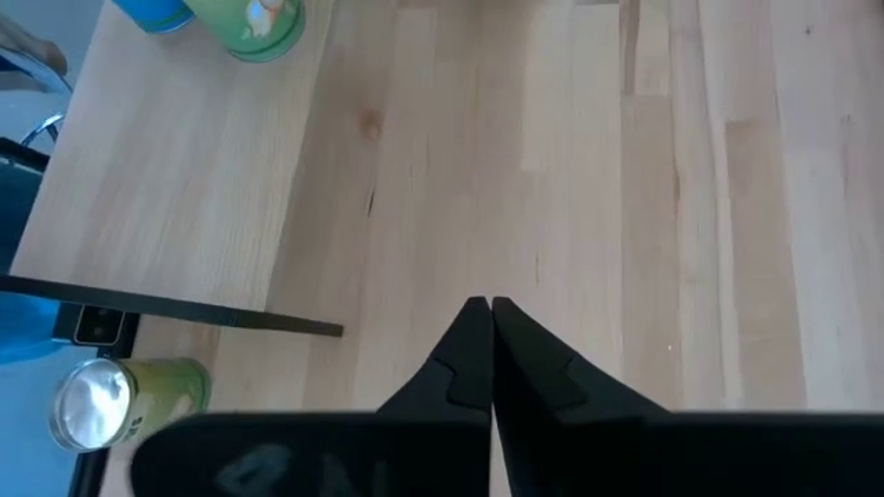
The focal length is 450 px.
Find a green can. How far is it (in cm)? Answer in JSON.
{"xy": [120, 398], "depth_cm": 33.1}
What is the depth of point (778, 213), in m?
0.390
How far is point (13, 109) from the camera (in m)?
1.324
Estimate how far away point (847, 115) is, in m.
0.401
